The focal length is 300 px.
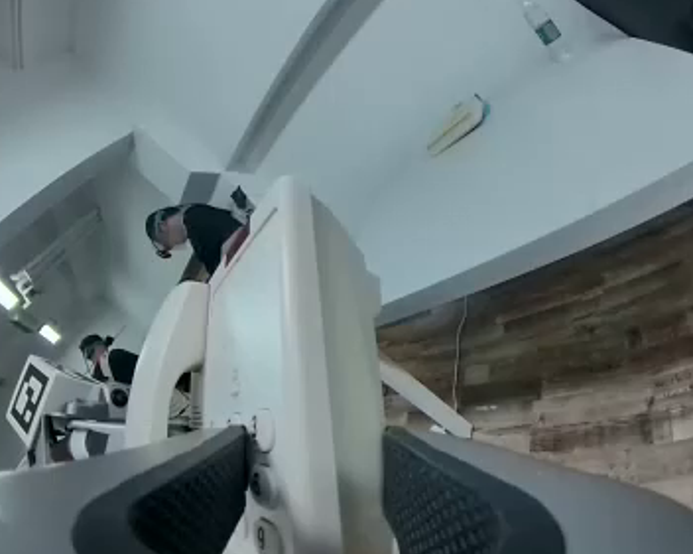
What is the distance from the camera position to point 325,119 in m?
1.469

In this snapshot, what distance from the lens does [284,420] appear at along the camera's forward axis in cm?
9.2

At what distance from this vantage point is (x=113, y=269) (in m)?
4.016

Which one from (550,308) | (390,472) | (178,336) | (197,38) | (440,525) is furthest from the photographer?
(197,38)

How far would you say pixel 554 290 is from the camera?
3.668ft

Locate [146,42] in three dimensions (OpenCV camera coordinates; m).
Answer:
(-1.140, -1.411, 1.274)

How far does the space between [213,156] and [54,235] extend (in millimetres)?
2812

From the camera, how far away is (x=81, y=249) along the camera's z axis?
11.841ft

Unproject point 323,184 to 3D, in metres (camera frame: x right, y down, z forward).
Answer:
(-0.132, -0.561, 1.757)

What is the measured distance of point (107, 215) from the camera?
2957 mm

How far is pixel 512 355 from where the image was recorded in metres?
1.088

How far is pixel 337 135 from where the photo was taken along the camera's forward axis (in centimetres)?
150.4

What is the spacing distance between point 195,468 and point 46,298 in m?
5.838

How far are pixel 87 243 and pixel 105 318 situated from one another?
6.508ft

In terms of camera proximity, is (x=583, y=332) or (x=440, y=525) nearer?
(x=440, y=525)

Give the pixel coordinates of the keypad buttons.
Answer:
(262,539)

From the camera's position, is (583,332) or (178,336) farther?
(583,332)

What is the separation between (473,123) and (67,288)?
6155 mm
